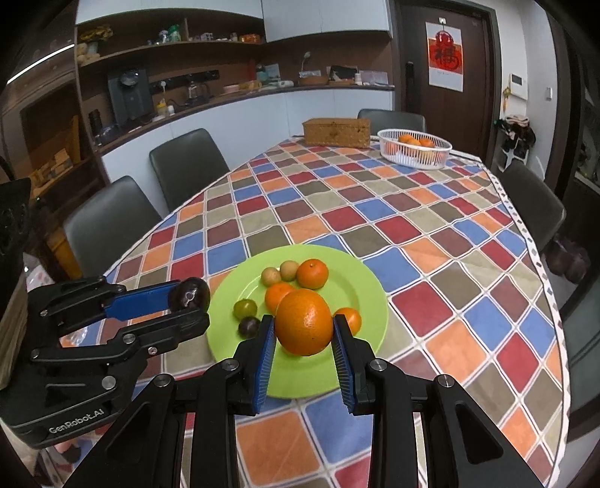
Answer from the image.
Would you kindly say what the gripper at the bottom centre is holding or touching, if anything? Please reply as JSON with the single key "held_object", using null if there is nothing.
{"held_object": "orange"}

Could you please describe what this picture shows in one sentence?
Black robotic grippers handle fruit over a green plate on a table with a colourful checked tablecloth, with chairs and kitchen cabinets in the background.

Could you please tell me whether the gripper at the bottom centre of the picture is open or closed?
The gripper is partly open, with a gap between its two jaws.

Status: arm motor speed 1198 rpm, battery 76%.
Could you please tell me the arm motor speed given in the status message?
1198 rpm

quick check: the green fruit at (245, 307) or the plum at (188, 293) closer to cam?
plum

how far away is the orange at (304, 321) from the camera in this shot
I need it in centimeters. Roughly is fine. Digits only.
11

